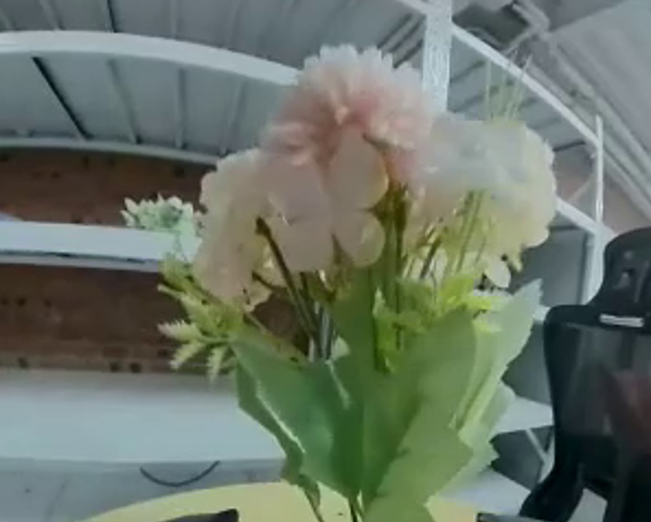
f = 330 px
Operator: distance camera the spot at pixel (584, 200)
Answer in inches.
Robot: approximately 52.9 inches
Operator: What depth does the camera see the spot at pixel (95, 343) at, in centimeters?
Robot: approximately 112.2 centimeters
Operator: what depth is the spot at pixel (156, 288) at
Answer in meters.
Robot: approximately 1.229 meters
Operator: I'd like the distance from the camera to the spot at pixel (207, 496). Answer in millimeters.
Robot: approximately 284 millimeters
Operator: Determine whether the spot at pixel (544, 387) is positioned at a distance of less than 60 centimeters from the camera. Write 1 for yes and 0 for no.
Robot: 0
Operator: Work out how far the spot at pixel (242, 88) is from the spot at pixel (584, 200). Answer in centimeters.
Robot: approximately 148.0 centimeters
